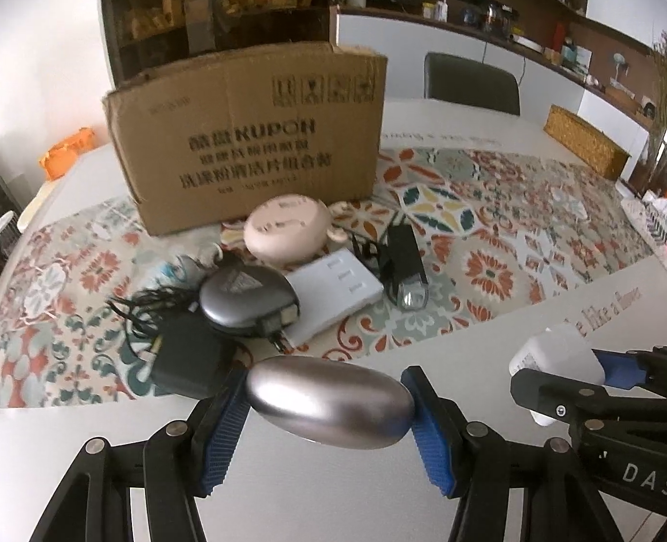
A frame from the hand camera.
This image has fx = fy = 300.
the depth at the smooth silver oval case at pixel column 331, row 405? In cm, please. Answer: 8.8 centimeters.
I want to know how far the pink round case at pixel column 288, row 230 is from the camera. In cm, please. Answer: 21.9 centimeters.
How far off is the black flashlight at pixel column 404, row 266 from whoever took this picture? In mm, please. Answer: 211 millimeters.
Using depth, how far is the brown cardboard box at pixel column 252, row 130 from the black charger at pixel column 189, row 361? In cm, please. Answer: 17.8 centimeters.
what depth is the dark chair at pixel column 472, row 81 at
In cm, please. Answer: 66.0 centimeters.
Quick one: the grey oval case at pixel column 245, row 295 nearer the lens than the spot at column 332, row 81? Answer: Yes.
